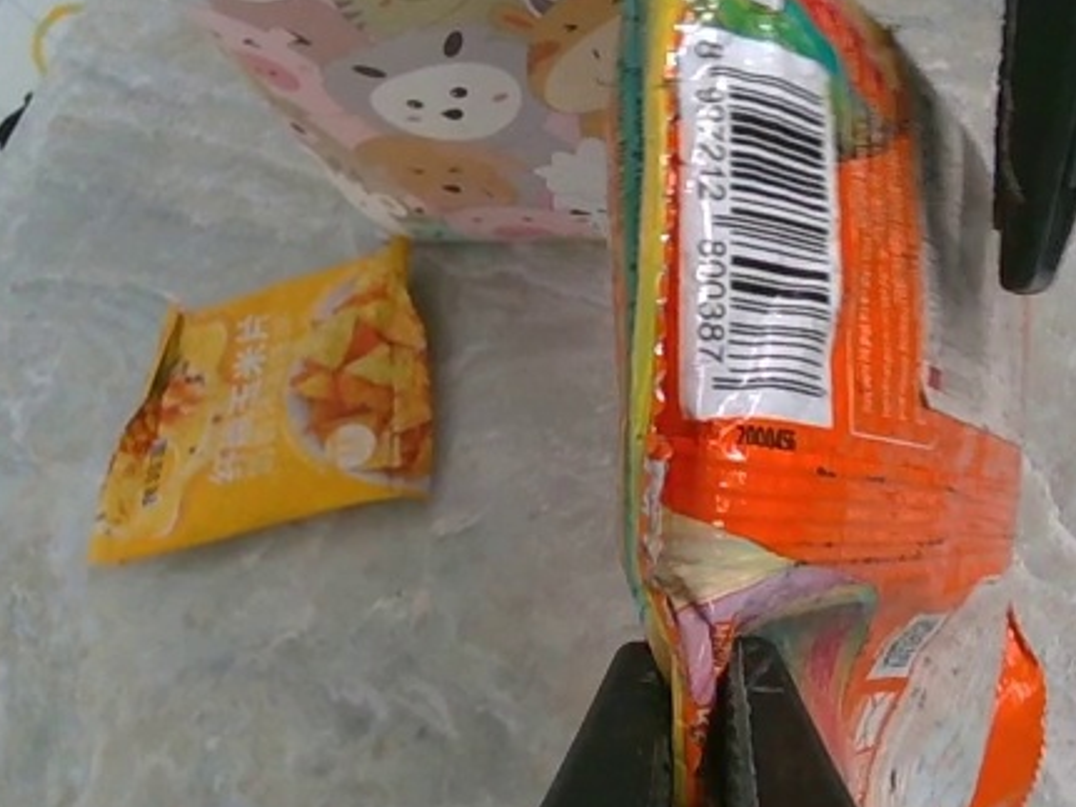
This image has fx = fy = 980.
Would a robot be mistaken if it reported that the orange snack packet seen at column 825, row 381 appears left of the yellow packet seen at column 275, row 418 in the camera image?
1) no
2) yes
2)
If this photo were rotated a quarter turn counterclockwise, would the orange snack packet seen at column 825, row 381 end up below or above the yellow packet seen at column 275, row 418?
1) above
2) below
1)
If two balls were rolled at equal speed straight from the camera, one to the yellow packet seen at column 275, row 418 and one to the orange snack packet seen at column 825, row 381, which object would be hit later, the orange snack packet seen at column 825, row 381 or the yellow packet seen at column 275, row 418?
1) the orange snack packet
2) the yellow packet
2)
